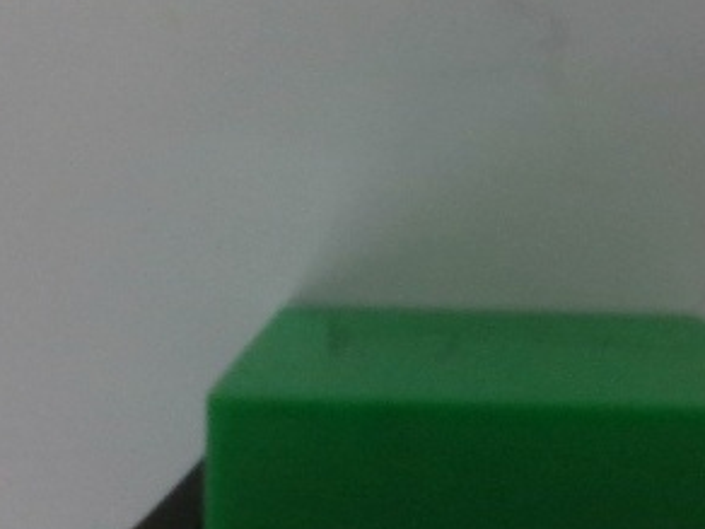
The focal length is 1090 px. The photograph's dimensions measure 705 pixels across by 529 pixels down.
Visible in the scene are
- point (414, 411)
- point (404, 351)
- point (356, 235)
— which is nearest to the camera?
point (414, 411)

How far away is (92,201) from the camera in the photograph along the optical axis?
12.6cm

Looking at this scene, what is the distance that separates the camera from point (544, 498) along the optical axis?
85 millimetres

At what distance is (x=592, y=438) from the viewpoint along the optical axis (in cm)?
8.4

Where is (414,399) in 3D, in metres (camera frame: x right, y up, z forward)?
(0.005, -0.011, 0.085)

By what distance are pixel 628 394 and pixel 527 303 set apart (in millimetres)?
41

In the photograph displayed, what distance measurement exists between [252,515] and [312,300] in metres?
0.046

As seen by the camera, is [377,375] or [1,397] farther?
[1,397]

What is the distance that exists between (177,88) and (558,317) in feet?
0.168

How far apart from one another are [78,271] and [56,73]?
0.022 m

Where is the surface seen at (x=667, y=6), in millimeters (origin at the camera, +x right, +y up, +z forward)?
(36, 30, 123)

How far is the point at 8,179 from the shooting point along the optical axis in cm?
12.6

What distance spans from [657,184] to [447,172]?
2.5cm

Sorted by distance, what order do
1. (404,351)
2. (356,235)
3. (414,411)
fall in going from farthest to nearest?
(356,235) → (404,351) → (414,411)

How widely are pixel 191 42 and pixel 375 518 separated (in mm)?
61

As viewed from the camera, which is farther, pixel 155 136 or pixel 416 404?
pixel 155 136

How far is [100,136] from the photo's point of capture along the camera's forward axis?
0.125m

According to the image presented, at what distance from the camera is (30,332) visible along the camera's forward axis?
5.05 inches

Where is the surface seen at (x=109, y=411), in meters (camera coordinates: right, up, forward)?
(-0.028, -0.017, 0.129)

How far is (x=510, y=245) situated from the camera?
12.8 centimetres

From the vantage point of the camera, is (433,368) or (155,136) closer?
(433,368)

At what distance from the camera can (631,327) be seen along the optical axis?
0.124 metres

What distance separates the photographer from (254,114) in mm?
124
